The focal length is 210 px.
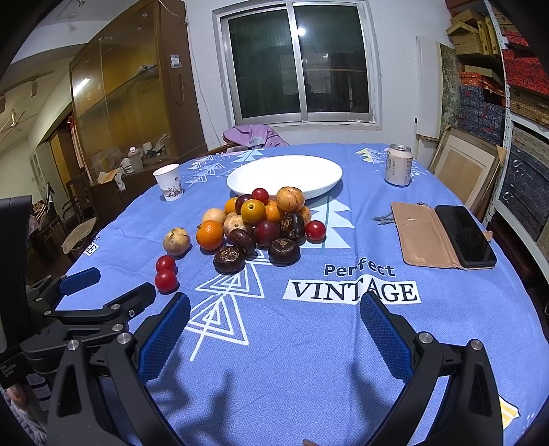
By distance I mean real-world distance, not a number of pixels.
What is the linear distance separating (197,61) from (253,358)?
185.8cm

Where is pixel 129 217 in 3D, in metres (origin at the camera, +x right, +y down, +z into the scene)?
(-0.381, -0.044, 0.453)

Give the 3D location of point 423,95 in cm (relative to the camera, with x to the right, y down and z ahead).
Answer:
(107.8, -100.8, 100.1)

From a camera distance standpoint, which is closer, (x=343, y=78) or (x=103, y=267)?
(x=103, y=267)

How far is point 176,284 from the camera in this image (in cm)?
25.7

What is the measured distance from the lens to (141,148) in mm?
1452

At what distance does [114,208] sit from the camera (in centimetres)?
136.5

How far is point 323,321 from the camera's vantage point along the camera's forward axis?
19.8 centimetres

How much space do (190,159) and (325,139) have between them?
3.294 ft

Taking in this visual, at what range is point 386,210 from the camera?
0.354 meters

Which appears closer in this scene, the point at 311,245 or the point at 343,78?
the point at 311,245

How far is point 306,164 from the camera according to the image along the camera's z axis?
1.758 feet

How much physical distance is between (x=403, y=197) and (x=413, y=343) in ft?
1.340

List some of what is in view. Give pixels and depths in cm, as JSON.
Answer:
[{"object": "empty white plate", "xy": [285, 175], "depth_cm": 51.7}, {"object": "tan flip case", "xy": [443, 237], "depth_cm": 26.8}]

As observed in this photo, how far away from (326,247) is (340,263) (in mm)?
38

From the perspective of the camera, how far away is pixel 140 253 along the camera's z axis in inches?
13.17

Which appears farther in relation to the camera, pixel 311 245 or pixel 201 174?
pixel 201 174

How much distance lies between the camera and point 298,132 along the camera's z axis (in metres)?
1.459
